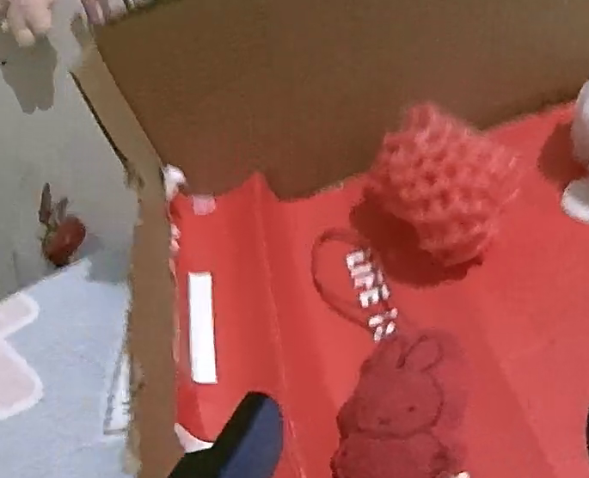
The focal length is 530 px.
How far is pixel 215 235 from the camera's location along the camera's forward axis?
0.265 meters

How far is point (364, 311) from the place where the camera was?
23.1 cm

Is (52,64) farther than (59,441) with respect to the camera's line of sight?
Yes

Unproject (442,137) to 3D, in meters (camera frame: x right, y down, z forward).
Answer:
(0.061, -0.043, 0.214)

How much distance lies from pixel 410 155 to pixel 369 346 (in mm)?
83

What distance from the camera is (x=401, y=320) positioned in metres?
0.220

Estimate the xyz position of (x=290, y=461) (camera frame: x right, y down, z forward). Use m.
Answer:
(-0.004, 0.078, 0.176)

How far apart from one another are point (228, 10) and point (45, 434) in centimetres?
22.7

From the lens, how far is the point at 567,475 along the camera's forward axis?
0.489 ft

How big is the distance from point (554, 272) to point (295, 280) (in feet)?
0.390

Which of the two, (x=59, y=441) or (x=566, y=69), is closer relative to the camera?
(x=59, y=441)

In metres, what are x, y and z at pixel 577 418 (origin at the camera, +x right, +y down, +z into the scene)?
(0.099, 0.065, 0.161)

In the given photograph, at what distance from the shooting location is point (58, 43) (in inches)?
39.50

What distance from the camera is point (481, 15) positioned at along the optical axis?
0.781 ft

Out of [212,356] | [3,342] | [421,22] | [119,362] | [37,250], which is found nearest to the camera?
[212,356]

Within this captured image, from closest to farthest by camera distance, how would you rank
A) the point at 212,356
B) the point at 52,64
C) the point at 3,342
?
the point at 212,356 < the point at 3,342 < the point at 52,64

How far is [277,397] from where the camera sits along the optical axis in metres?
0.197

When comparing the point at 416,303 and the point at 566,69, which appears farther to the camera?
the point at 566,69

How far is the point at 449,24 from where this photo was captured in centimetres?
24.0

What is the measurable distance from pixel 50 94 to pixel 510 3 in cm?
109.3

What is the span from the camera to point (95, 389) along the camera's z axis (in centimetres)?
25.5

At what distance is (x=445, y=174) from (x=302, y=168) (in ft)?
0.320

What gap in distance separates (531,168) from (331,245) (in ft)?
0.369
